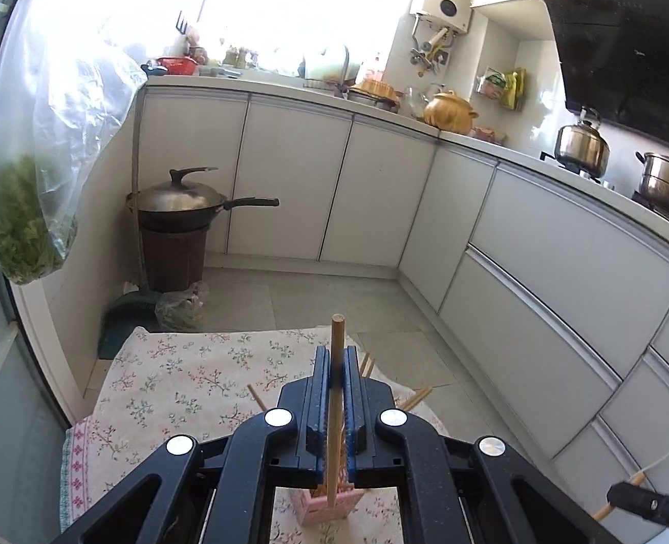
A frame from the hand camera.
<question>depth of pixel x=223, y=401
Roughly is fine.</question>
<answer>approx. 18 inches</answer>
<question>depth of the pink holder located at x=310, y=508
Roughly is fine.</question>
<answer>approx. 11 inches</answer>
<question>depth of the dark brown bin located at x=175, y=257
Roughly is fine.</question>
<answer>approx. 36 inches</answer>
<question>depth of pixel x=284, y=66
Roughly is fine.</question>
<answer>approx. 56 inches</answer>
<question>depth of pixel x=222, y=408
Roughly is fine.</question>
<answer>approx. 17 inches</answer>
